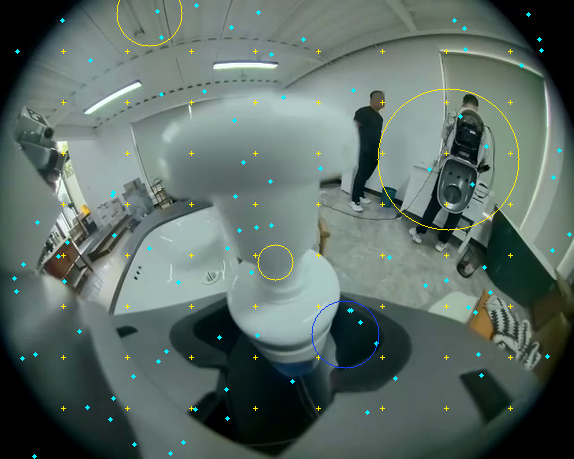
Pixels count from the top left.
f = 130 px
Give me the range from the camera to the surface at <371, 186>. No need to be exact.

2.2 m from the camera.

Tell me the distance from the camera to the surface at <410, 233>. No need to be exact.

The camera is 1.2 m from the surface at <410, 233>.

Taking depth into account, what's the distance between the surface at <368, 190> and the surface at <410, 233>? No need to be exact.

Roughly 1.3 m.

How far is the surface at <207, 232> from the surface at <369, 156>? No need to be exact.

My estimate is 1.9 m.

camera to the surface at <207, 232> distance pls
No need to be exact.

I'd estimate 0.4 m.

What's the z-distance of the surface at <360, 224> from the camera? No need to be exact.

It's about 1.5 m away.

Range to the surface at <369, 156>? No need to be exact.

Around 1.5 m.

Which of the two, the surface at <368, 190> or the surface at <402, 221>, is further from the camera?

The farther one is the surface at <368, 190>.

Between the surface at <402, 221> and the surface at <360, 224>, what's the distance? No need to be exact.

Around 0.6 m, point to point.

